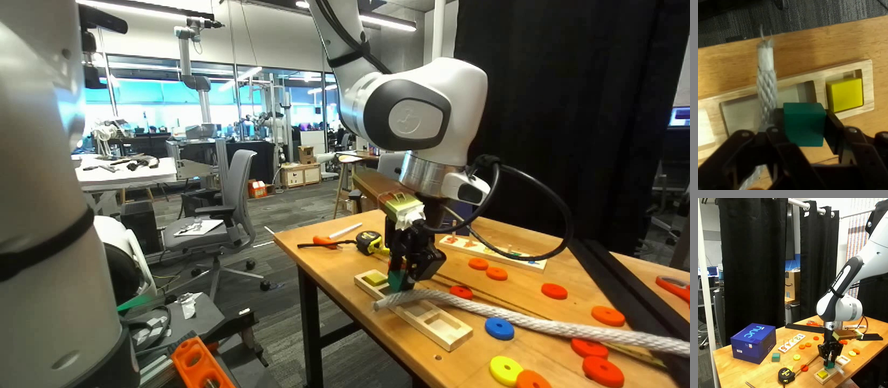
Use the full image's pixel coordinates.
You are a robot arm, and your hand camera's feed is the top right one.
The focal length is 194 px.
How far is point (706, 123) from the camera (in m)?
0.18
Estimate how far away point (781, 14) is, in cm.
103.6
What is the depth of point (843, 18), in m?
1.09
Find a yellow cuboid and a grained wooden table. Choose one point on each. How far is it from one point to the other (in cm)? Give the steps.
Yellow cuboid: at (847, 95), depth ~ 18.9 cm
Grained wooden table: at (704, 69), depth ~ 17.0 cm
Offset across the image ~ 13.5 cm
Depth offset = 18.9 - 17.0 = 1.9 cm
Straight-line distance = sqrt(offset across the image**2 + depth offset**2) = sqrt(13.5**2 + 1.9**2) = 13.6 cm
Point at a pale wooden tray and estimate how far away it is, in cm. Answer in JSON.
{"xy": [716, 119], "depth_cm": 17.3}
